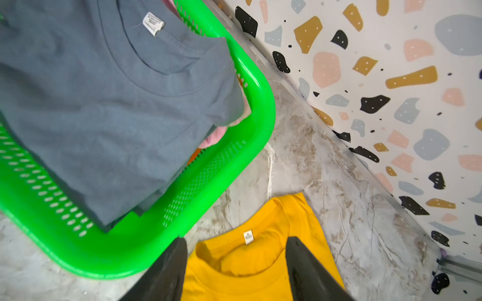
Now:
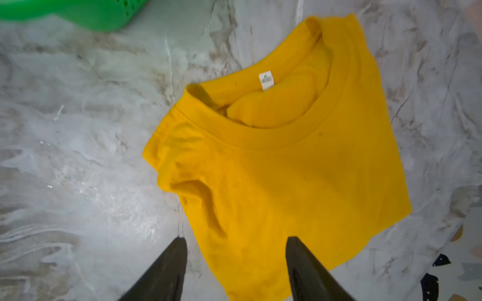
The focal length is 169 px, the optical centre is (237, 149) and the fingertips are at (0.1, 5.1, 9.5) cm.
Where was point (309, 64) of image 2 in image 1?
[276, 226]
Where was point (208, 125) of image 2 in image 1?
[207, 280]
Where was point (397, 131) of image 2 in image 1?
[341, 265]
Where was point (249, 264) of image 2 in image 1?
out of view
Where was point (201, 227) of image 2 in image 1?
out of view
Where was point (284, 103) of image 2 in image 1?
[260, 256]
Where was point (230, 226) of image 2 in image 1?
out of view
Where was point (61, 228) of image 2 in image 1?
out of view
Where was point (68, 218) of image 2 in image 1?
out of view
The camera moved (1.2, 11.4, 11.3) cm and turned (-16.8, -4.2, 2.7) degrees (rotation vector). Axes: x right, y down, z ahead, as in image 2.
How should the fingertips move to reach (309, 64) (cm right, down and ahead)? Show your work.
In image 1: (276, 226)
Lens distortion: small, but non-square pixels can throw off triangulation
Depth by eye ≈ 17.9 cm
Right of the camera ≈ 7.7 cm
Down from the camera ≈ -8.4 cm
Offset = (right, down, depth) - fingertips = (7.7, -8.4, 17.9) - (0.1, 5.1, 9.5) = (7.6, -13.5, 8.4) cm
Between the fingers? no
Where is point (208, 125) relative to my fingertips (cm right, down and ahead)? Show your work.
In image 1: (207, 280)
Lens distortion: small, but non-square pixels can throw off triangulation
Depth by eye ≈ 15.9 cm
Right of the camera = (x - centre x) × depth / focal length = (208 - 237) × 15.9 / 169 = -2.7 cm
Down from the camera = (y - centre y) × depth / focal length = (125 - 149) × 15.9 / 169 = -2.3 cm
Offset = (right, down, depth) - fingertips = (-2.7, -2.3, 15.9) - (0.1, 5.1, 9.5) = (-2.8, -7.4, 6.4) cm
Between the fingers? no
